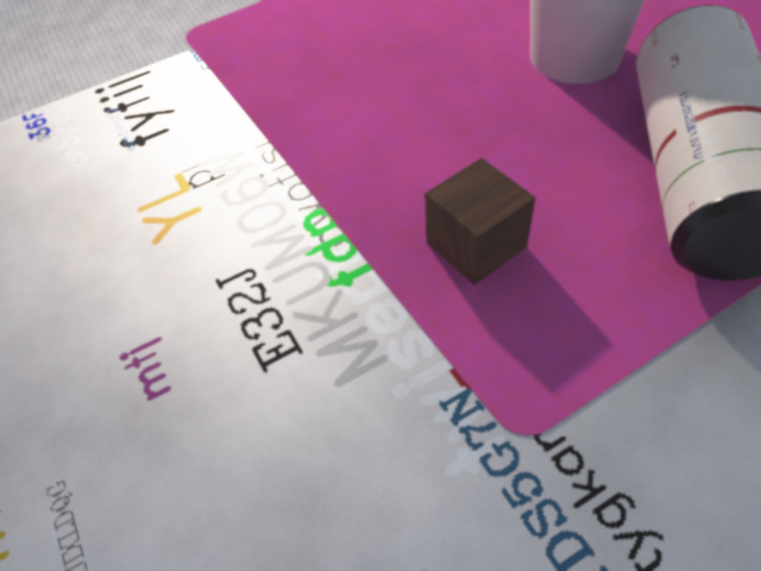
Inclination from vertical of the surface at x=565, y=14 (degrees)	6 deg
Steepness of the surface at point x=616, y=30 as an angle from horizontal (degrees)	84 deg
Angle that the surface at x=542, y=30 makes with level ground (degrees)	84 deg
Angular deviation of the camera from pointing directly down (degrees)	37 deg
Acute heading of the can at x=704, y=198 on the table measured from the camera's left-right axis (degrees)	83 deg
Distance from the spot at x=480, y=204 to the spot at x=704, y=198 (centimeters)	8.5 centimetres
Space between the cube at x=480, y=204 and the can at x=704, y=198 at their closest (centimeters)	5.5 centimetres
